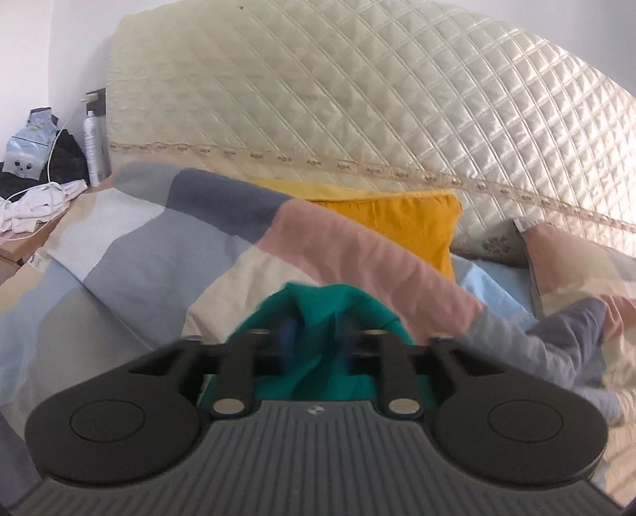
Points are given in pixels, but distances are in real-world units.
How far from the point at column 203, row 101 is the point at column 422, row 4?
They're about 45.1 cm apart.
Distance from the point at column 528, row 75 to the point at column 121, row 294?
My estimate is 74.7 cm.
Camera distance of the point at column 130, row 219?
I'd say 36.6 cm.
